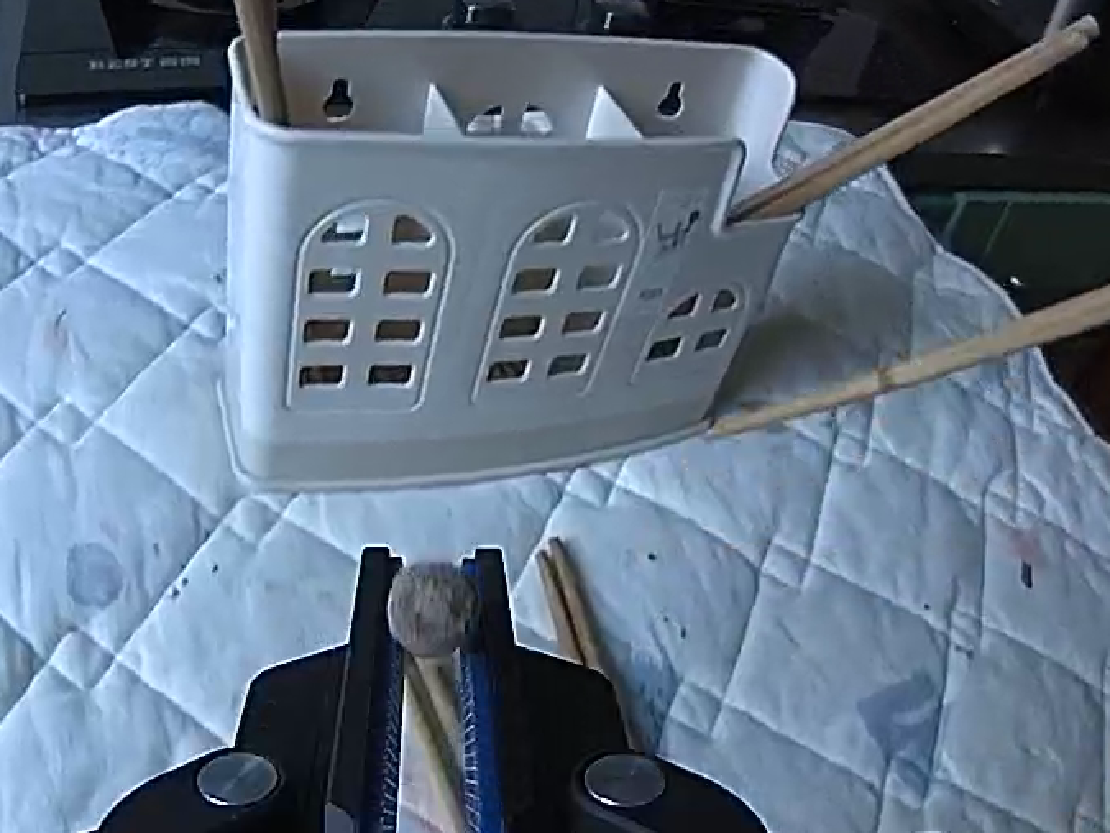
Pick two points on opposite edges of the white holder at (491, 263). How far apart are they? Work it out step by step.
Actual span ≈ 15.5 cm
Edges: (509, 33), (509, 474)
Apparent span = 474 - 33 = 441 px
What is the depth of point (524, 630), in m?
0.320
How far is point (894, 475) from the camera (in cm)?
39.5
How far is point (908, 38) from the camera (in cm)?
88.6
